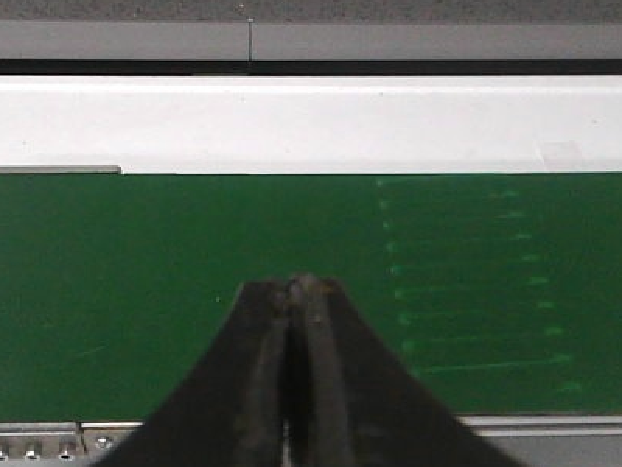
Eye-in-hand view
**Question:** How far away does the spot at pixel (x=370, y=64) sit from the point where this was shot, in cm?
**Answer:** 62.1 cm

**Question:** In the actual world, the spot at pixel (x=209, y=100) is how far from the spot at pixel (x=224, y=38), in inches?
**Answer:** 1.9 in

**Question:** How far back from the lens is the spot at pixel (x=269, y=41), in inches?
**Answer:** 22.9 in

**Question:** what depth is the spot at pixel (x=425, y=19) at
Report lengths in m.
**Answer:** 0.562 m

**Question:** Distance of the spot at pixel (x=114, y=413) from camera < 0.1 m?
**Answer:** no

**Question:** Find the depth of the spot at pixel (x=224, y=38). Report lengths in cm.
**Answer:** 57.5 cm

